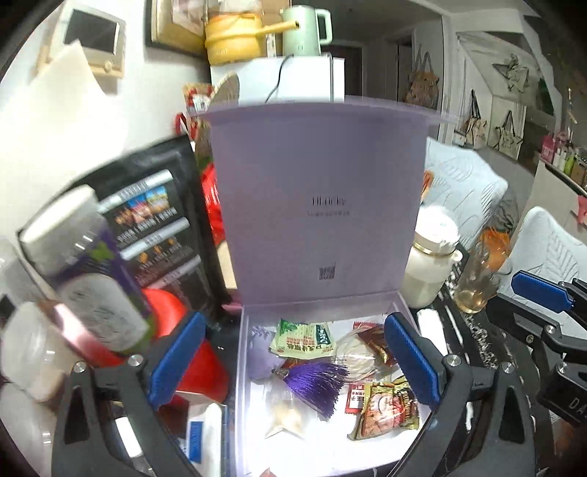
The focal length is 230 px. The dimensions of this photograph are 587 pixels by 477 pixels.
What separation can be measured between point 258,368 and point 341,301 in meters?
0.138

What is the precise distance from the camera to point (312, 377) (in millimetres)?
213

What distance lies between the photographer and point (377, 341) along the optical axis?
25.0cm

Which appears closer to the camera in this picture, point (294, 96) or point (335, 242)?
point (335, 242)

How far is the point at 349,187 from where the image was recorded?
0.695ft

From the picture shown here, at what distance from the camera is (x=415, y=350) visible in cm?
7.7

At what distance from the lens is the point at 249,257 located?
24.7cm

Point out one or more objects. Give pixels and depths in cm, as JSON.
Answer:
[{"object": "lavender box", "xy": [399, 305], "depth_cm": 28.4}, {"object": "purple tassel", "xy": [315, 378], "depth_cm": 21.2}]

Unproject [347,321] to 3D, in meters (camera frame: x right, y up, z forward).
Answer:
(0.082, -0.108, 0.313)

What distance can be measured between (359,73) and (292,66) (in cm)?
308.2

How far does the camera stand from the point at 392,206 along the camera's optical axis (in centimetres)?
22.3

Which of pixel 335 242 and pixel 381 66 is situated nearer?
pixel 335 242

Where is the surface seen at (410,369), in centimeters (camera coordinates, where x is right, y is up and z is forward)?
(5.1, -5.3, 7.8)

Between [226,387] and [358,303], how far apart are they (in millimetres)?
207

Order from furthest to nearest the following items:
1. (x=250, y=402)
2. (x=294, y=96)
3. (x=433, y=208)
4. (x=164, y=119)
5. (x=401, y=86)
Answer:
(x=401, y=86) > (x=294, y=96) > (x=164, y=119) > (x=433, y=208) > (x=250, y=402)

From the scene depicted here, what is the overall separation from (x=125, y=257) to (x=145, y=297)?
69 millimetres

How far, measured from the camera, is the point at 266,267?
0.256 metres

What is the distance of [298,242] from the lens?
0.241 m
